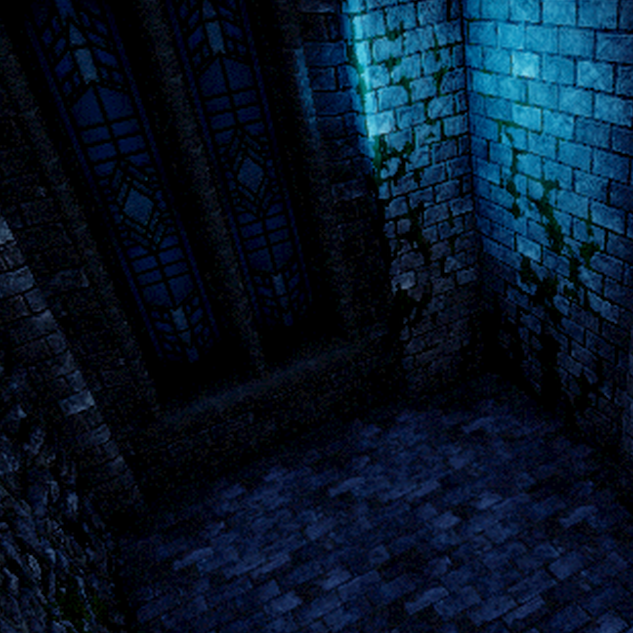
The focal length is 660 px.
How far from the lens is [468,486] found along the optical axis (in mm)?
5765

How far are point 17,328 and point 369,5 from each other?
361 cm

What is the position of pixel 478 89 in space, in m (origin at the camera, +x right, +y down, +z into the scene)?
(1.45, -1.97, 5.82)

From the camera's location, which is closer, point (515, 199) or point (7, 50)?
point (7, 50)

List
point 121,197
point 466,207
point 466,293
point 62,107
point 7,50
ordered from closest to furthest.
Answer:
point 7,50 → point 62,107 → point 121,197 → point 466,207 → point 466,293

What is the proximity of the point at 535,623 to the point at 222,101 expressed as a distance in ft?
15.8

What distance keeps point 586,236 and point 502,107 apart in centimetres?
135

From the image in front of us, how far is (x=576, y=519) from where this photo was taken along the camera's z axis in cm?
518

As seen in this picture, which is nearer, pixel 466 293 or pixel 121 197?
pixel 121 197

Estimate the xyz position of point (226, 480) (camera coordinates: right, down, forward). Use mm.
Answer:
(-861, 1657, 6536)

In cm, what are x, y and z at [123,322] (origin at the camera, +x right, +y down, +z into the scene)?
(-156, 8, 567)

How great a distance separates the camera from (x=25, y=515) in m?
4.32

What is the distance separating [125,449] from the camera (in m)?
6.23

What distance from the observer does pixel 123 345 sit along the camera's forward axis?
5.71 m

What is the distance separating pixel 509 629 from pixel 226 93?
4777 millimetres

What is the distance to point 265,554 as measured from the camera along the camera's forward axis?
5.60m

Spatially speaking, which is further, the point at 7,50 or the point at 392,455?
the point at 392,455

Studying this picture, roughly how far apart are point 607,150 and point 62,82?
402cm

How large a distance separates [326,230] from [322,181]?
0.46 meters

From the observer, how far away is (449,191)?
241 inches

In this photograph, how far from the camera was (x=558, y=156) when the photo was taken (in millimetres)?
5092

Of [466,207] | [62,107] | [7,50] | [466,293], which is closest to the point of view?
[7,50]

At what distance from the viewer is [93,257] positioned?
210 inches
